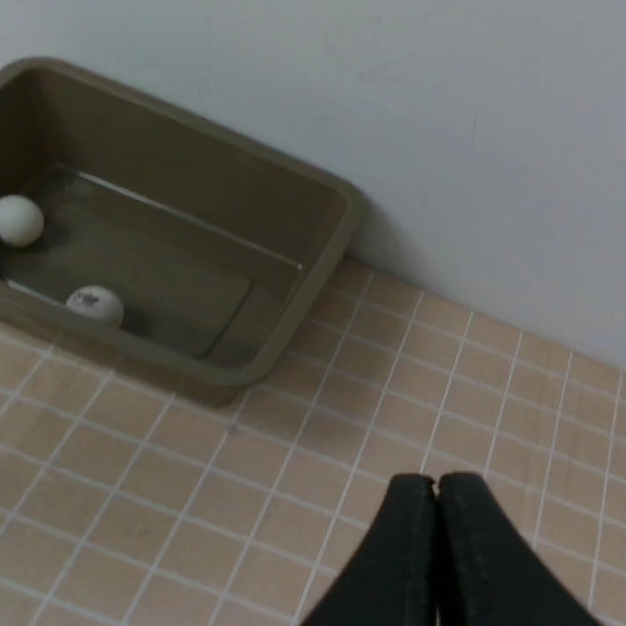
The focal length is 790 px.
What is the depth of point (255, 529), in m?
0.540
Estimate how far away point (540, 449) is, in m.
0.638
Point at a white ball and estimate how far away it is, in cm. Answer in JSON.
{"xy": [16, 220], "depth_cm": 60.4}
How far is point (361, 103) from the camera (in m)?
0.588
